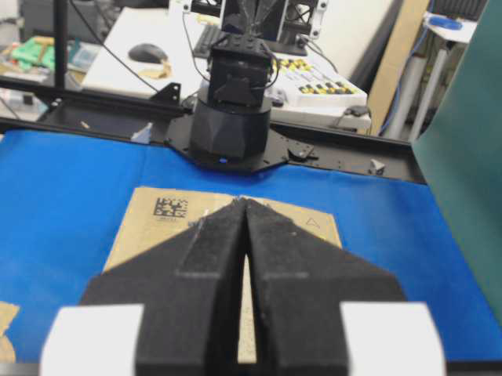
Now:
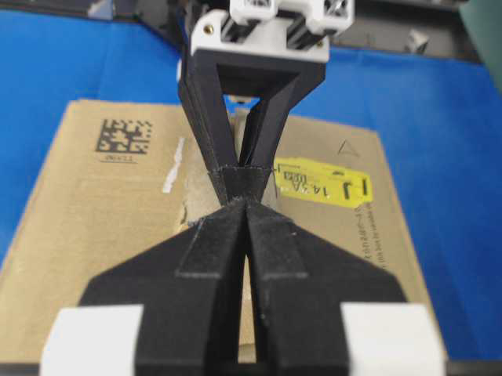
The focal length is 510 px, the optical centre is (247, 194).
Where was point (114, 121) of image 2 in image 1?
[164, 199]
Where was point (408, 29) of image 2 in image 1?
[370, 158]
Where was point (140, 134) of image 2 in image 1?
[180, 206]
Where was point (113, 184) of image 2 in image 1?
[165, 233]
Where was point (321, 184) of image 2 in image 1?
hidden
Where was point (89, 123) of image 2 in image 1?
[148, 199]
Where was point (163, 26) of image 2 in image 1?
[186, 148]
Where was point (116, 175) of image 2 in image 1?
[166, 228]
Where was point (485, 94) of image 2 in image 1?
[427, 205]
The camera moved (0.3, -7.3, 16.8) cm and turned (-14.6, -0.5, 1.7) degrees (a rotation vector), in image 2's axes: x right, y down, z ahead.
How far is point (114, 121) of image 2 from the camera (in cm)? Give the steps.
Match in image 1: (164, 199)
Lens distortion: small
Corrected for the turn = (164, 199) rotated by (14.6, 0.5, -1.7) degrees = (164, 69)
Disparity in y = 69 - 121 = -52 px
Pixels from centre = 69 - 194 = -125 px
Depth = (focal length * move down - pixels from centre * move ahead) / disparity = (510 * (-7.3) - (-125) * 16.8) / (-52) = (-3723 - (-2100)) / (-52) = -1623 / (-52) = 31.2 cm
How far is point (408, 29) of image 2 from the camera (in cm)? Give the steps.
Match in image 1: (370, 158)
Lens distortion: small
Corrected for the turn = (370, 158) rotated by (14.6, 0.5, -1.7) degrees = (378, 18)
Disparity in x = 378 - 408 = -30 px
Pixels from centre = 378 - 247 = 131 px
Depth = (focal length * move right - pixels from centre * move ahead) / disparity = (510 * 0.3 - 131 * 16.8) / (-30) = (153 - 2200.8) / (-30) = -2047.8 / (-30) = 68.3 cm
